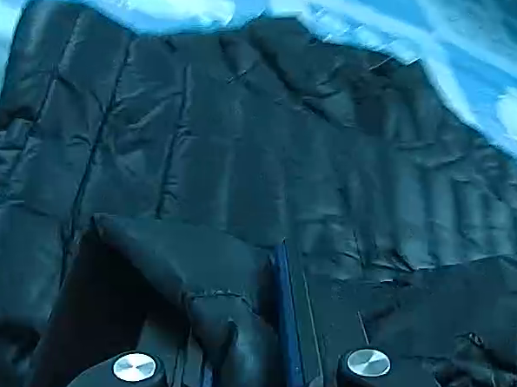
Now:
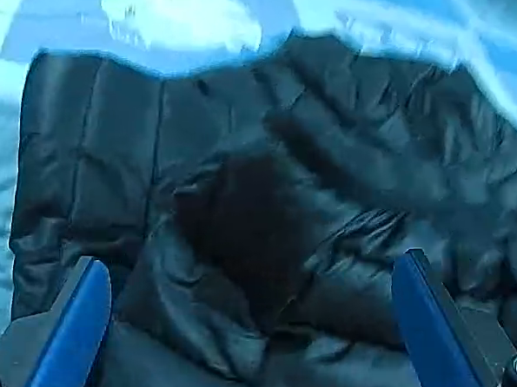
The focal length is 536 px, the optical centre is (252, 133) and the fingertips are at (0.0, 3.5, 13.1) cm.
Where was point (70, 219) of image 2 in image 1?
[38, 123]
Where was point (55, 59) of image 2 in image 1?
[45, 2]
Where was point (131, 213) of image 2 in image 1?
[88, 127]
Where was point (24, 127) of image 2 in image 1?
[12, 51]
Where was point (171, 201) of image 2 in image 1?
[122, 125]
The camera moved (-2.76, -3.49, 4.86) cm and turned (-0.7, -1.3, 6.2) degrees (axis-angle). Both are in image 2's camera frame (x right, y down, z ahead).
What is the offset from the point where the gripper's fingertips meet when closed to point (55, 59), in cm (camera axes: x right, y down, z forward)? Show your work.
In image 1: (45, 2)
Lens distortion: too large to triangulate
Depth ≈ 26.9 cm
Right of the camera ≈ -10.5 cm
Down from the camera ≈ -4.0 cm
Offset = (right, down, depth) - fingertips = (-10.5, -4.0, 26.9) - (0.0, 3.5, 13.1) = (-10.5, -7.5, 13.8) cm
Between the fingers? no
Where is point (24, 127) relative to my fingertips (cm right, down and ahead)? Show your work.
In image 1: (12, 51)
Lens distortion: too large to triangulate
Depth ≈ 23.7 cm
Right of the camera ≈ -10.8 cm
Down from the camera ≈ -0.3 cm
Offset = (right, down, depth) - fingertips = (-10.8, -0.3, 23.7) - (0.0, 3.5, 13.1) = (-10.8, -3.8, 10.6) cm
Between the fingers? no
